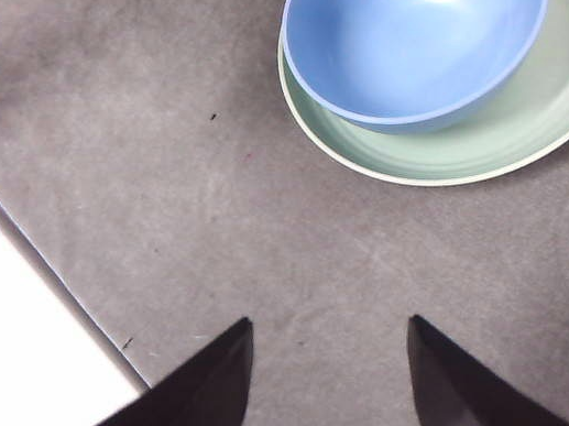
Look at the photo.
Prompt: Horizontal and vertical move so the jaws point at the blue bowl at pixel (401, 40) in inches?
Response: 1.8 in to the right, 2.4 in up.

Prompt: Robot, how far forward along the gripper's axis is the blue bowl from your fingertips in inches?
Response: ~8.8 in.

